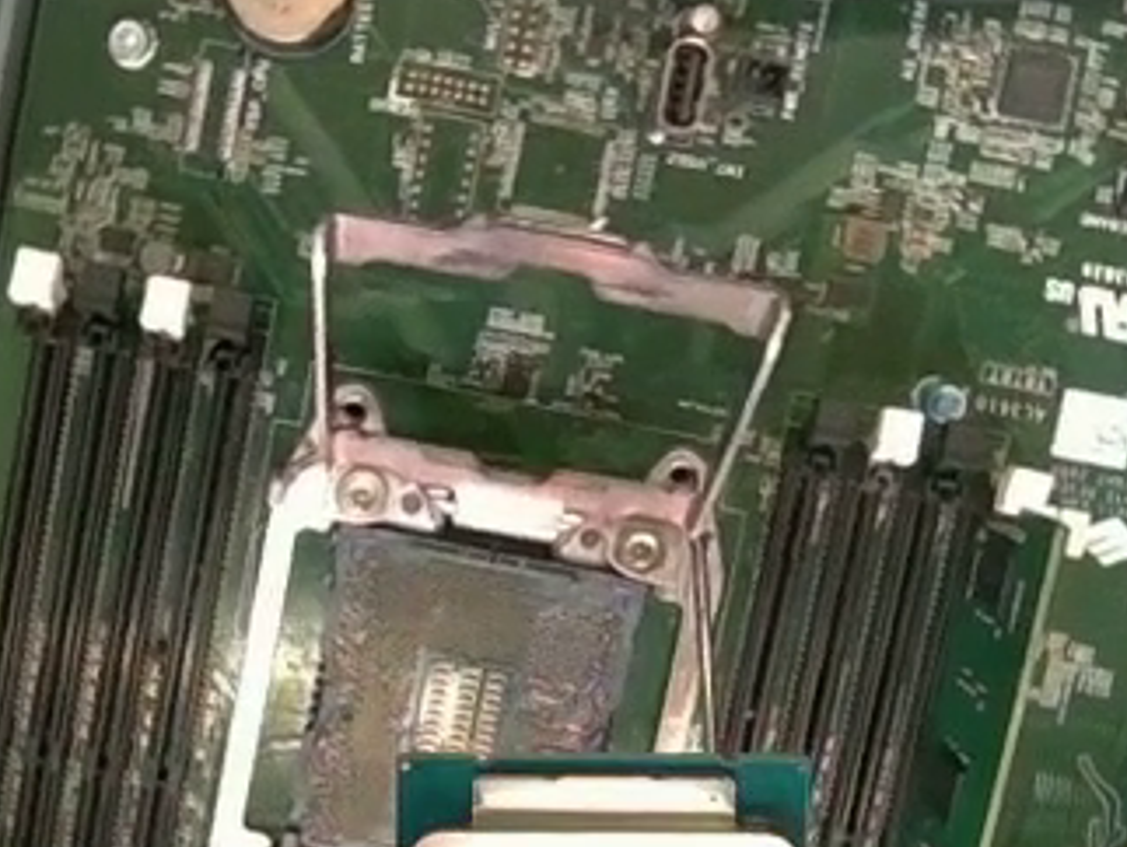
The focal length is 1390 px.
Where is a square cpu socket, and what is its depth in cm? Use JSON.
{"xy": [463, 649], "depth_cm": 23.2}
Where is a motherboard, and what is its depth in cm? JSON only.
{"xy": [565, 320], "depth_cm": 23.1}
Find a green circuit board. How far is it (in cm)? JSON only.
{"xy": [1037, 211], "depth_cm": 23.0}
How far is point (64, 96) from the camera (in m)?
0.228
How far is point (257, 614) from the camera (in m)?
0.233
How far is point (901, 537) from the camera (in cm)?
22.9
